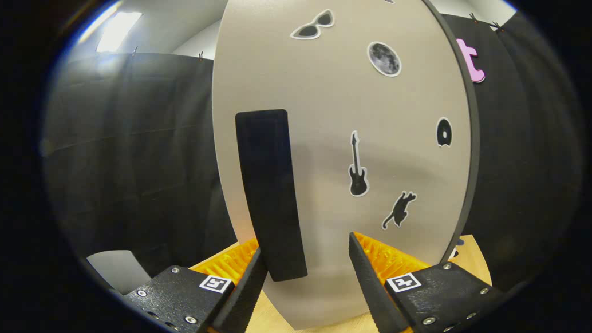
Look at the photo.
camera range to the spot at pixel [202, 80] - 97 centimeters
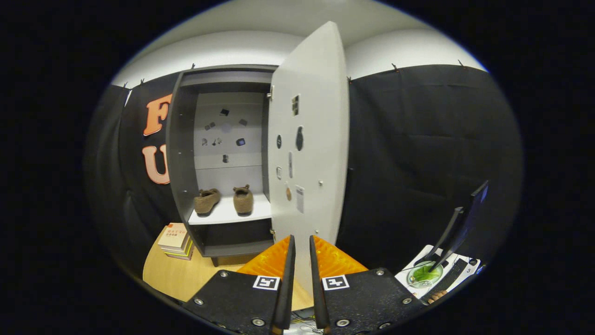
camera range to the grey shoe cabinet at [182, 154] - 48 centimeters
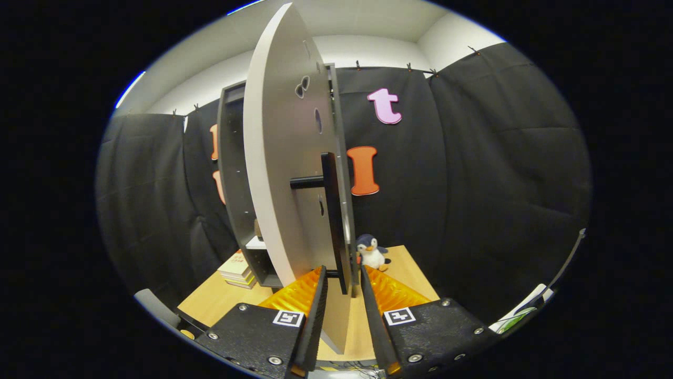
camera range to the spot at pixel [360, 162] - 87 centimeters
